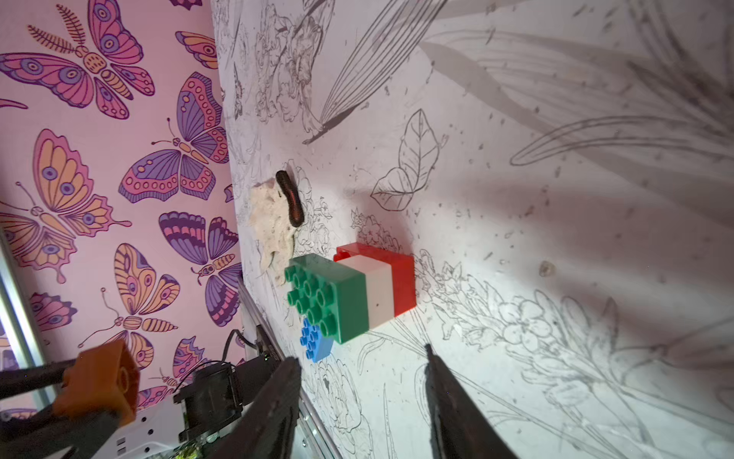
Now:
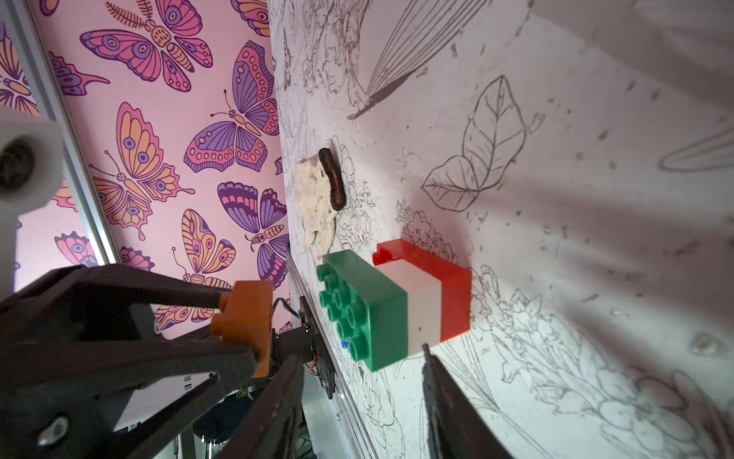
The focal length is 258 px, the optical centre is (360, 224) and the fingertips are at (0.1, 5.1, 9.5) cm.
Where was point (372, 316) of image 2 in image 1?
[338, 294]
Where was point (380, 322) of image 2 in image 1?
[345, 299]
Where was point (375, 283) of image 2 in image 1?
[338, 270]
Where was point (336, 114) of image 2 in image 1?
[291, 140]
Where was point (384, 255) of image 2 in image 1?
[343, 254]
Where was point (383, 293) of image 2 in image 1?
[346, 275]
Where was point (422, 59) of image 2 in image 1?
[364, 96]
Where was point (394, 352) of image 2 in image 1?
[358, 325]
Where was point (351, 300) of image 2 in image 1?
[320, 286]
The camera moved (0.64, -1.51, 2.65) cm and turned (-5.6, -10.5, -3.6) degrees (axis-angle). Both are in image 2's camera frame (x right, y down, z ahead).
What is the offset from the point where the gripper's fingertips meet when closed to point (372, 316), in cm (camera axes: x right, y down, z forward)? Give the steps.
Same point in image 1: (338, 294)
Lens distortion: small
With the camera's turn undone = (338, 294) rotated by (5.6, 10.5, 3.6) degrees = (382, 267)
Shift in y = 267 - 316 = -49 px
Pixels from centre = 267 - 224 = 43 px
Depth = (focal length * move down - pixels from centre * move ahead) / shift = (258 * (-1.51) - 43 * 2.65) / (-49) = (-389.58 - 113.95) / (-49) = -503.53 / (-49) = 10.3 cm
Right of the camera ≈ 0.5 cm
Down from the camera ≈ 3.4 cm
From the fingertips = (right, down, depth) - fingertips = (0.5, 3.4, 10.3) - (0.1, 5.1, 9.5) = (0.4, -1.7, 0.8) cm
Would the fingertips close on that exact spot? maybe
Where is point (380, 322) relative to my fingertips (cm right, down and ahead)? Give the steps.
Same point in image 1: (345, 299)
Lens distortion: small
With the camera's turn undone = (345, 299) rotated by (5.6, 10.5, 3.6) degrees = (388, 273)
Shift in y = 273 - 322 = -49 px
Pixels from centre = 273 - 224 = 49 px
Depth = (focal length * move down - pixels from centre * move ahead) / shift = (258 * (-1.51) - 49 * 2.65) / (-49) = (-389.58 - 129.85) / (-49) = -519.43 / (-49) = 10.6 cm
Right of the camera ≈ 0.8 cm
Down from the camera ≈ 3.7 cm
From the fingertips = (right, down, depth) - fingertips = (0.8, 3.7, 10.6) - (0.1, 5.1, 9.5) = (0.7, -1.4, 1.1) cm
Would the fingertips close on that exact spot? no
